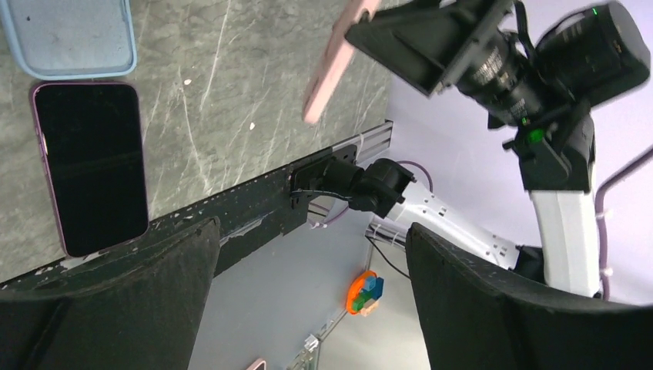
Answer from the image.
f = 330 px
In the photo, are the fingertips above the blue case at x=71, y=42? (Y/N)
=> N
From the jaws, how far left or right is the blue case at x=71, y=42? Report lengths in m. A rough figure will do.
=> 0.18 left
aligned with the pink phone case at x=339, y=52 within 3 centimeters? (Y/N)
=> Y
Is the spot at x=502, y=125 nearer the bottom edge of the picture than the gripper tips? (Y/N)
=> N
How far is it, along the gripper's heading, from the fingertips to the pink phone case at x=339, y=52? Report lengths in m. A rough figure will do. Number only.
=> 0.16
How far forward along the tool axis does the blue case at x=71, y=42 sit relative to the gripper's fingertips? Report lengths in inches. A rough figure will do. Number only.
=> 6
